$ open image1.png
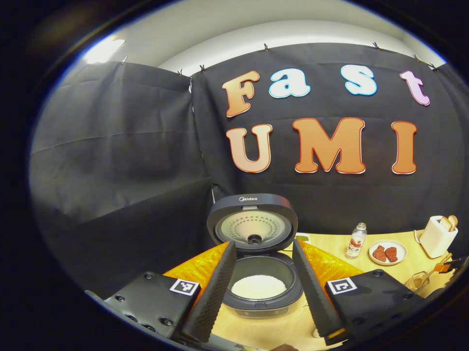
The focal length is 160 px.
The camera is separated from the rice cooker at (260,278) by 41.0 cm.
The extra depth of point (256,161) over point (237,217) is 54.9 cm.
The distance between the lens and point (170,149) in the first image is 91.8 cm.
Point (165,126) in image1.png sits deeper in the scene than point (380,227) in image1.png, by 41.6 cm.
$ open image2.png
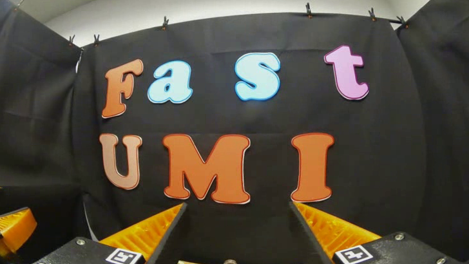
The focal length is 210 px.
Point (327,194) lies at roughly 67.4 cm from the camera.
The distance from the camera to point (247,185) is 72.4 cm.
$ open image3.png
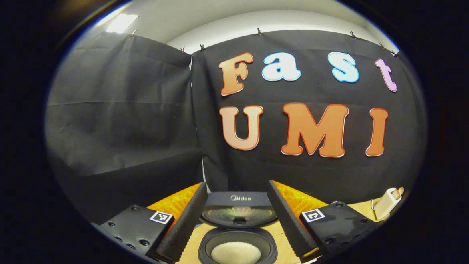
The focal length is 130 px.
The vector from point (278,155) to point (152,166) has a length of 74.5 cm.
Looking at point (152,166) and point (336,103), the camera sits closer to point (336,103).
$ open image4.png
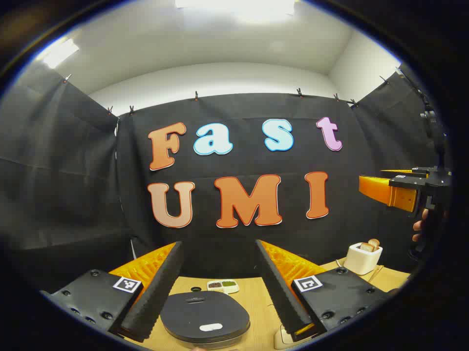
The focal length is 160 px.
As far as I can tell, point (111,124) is 90.5 cm from the camera.
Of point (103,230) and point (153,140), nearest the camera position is point (103,230).
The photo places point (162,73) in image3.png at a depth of 74.5 cm.
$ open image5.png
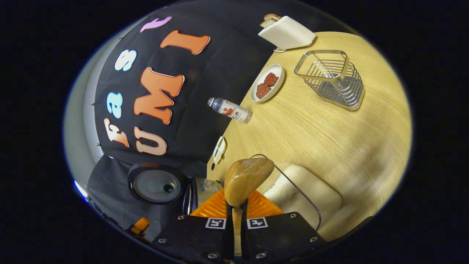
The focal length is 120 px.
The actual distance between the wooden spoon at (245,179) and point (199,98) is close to 64.0 cm.
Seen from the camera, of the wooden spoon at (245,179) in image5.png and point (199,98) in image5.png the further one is point (199,98) in image5.png.
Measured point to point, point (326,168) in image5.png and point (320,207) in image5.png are 7.5 cm apart.
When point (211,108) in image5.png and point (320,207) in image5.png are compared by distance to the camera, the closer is point (320,207) in image5.png.
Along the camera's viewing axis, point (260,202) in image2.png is 70.9 cm out.
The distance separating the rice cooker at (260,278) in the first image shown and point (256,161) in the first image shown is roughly 69.7 cm.
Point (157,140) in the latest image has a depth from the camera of 72.4 cm.
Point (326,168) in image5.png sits 14.6 cm from the camera.
